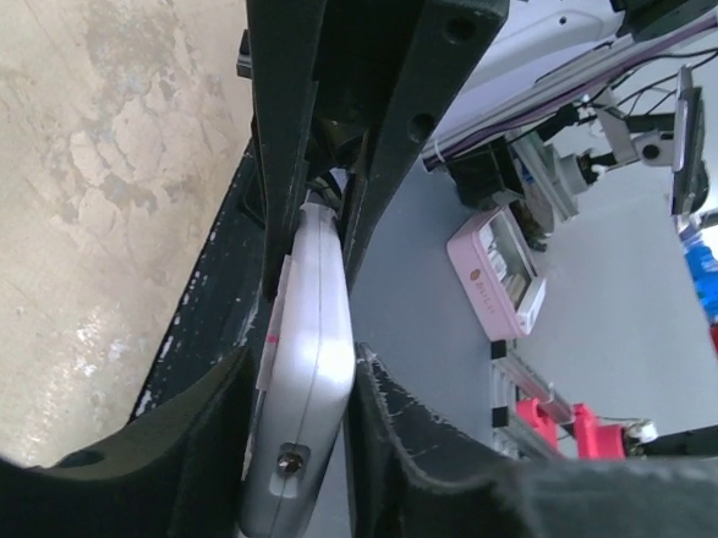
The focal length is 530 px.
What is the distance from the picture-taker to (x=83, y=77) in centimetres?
40.5

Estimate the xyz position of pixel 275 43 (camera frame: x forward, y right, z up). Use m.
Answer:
(0.138, -0.022, 0.060)

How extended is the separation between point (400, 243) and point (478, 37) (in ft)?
1.93

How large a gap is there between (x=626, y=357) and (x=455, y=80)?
2.61m

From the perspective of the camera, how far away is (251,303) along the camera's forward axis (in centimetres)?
47.0

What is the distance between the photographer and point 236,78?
22.03 inches

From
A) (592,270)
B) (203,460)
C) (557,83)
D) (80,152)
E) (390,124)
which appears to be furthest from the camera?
(592,270)

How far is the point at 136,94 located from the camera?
44.3 cm

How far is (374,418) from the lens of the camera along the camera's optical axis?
9.2 cm

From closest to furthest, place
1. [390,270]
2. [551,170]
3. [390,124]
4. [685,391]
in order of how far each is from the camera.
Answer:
[390,124], [390,270], [551,170], [685,391]

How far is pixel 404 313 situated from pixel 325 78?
0.53 metres

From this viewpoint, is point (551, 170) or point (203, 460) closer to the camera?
point (203, 460)

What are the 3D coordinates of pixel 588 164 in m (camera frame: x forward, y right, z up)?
(1.420, 0.610, 0.278)

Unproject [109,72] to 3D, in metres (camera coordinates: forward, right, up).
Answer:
(0.426, -0.209, 0.165)

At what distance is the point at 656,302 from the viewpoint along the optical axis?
243.9cm

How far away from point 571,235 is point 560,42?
2.48m

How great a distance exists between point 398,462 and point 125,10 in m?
0.52

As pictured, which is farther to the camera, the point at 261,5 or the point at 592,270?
the point at 592,270

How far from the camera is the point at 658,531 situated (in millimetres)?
33

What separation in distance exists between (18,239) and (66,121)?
0.348 ft

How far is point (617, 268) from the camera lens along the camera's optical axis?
257.3cm

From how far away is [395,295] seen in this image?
0.67 metres

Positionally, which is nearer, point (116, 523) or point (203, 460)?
point (116, 523)
